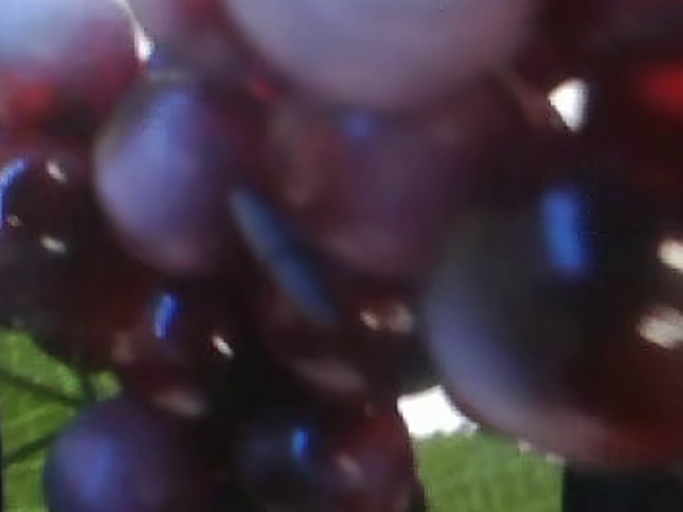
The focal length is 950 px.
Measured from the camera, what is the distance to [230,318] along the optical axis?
98 millimetres

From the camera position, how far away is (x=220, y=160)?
86mm

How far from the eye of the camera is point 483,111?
7.3 centimetres

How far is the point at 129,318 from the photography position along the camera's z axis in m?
0.099

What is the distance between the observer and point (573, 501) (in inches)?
4.78

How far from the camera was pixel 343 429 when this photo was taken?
98 mm

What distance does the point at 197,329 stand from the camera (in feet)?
0.321

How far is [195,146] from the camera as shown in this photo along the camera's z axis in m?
0.086

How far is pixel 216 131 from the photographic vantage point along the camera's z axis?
3.37 inches
